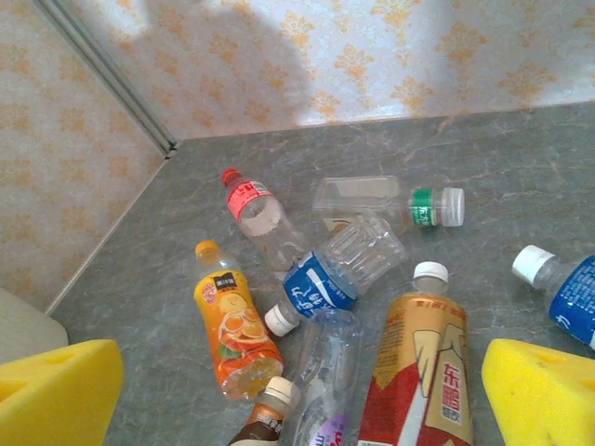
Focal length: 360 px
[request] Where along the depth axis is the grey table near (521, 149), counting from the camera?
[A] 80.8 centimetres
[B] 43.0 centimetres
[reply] [B] 43.0 centimetres
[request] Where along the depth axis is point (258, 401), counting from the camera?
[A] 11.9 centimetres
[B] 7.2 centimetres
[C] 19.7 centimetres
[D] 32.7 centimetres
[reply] [D] 32.7 centimetres
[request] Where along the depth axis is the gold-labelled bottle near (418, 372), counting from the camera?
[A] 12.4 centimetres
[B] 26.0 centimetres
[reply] [B] 26.0 centimetres
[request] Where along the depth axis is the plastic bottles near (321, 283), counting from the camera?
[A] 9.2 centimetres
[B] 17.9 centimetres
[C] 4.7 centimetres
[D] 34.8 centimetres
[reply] [D] 34.8 centimetres
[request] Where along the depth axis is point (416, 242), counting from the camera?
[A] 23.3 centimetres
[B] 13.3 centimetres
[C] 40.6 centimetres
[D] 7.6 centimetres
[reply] [C] 40.6 centimetres
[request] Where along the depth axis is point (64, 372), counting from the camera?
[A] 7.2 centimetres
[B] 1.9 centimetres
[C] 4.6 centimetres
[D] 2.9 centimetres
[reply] [A] 7.2 centimetres
